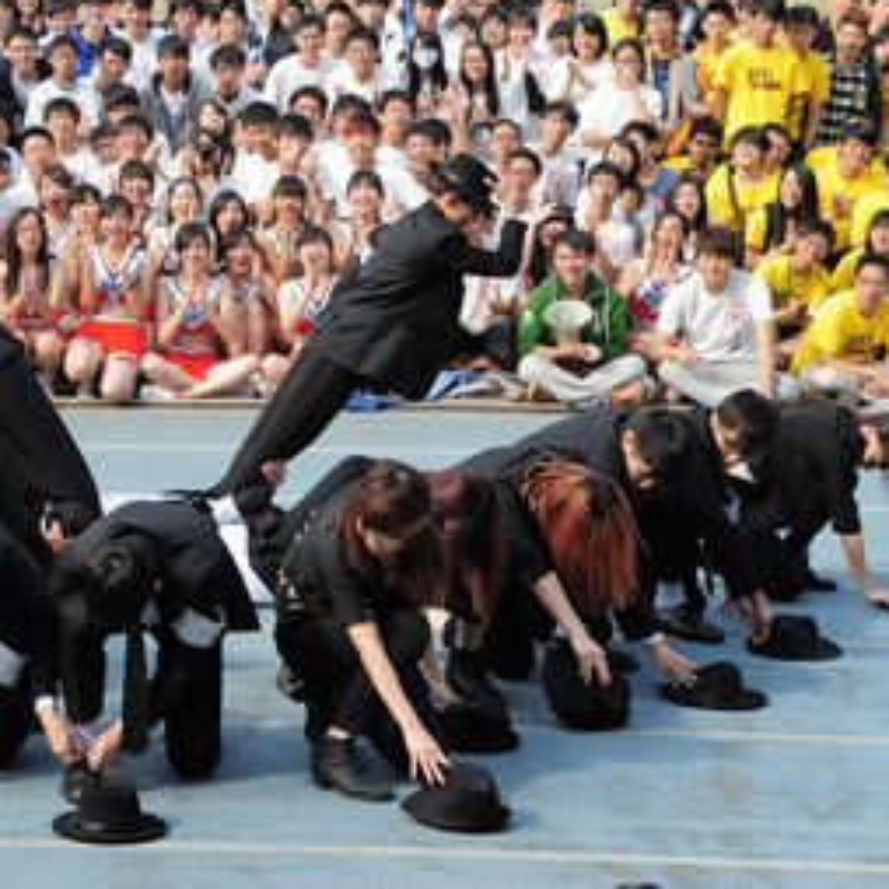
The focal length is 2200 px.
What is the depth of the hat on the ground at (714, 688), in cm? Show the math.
Edges: (660, 694), (765, 694)
True span ≈ 30.4 cm
Apparent span = 765 - 660 = 105 px
Distance from the camera = focal length × true span / apparent span = 2200 × 30.4 / 105 = 637.0 cm
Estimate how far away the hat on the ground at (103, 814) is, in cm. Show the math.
Edges: (50, 823), (168, 824)
True span ≈ 28.4 cm
Apparent span = √((168 - 50)² + (824 - 823)²) = 118 px
Distance from the camera = focal length × true span / apparent span = 2200 × 28.4 / 118 = 529.5 cm
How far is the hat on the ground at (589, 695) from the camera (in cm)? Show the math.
Edges: (566, 642), (566, 729)
True span ≈ 24.2 cm
Apparent span = 729 - 642 = 87 px
Distance from the camera = focal length × true span / apparent span = 2200 × 24.2 / 87 = 612.0 cm
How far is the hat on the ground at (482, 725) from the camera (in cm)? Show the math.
Edges: (436, 729), (515, 730)
True span ≈ 21.6 cm
Apparent span = √((515 - 436)² + (730 - 729)²) = 79 px
Distance from the camera = focal length × true span / apparent span = 2200 × 21.6 / 79 = 601.5 cm
